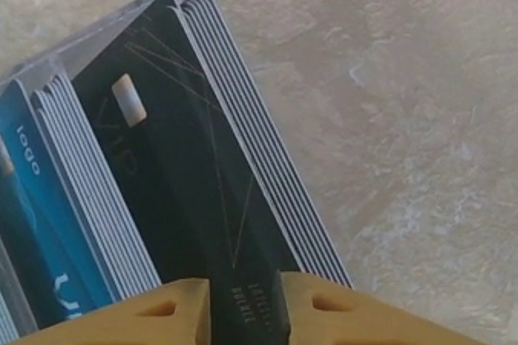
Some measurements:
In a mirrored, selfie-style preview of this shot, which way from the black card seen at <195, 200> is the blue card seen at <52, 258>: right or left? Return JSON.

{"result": "right"}

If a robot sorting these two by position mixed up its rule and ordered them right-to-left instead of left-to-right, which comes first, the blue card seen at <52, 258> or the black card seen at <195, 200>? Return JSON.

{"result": "the black card"}

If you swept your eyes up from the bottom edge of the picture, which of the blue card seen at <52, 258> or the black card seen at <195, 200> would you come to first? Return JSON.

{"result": "the blue card"}

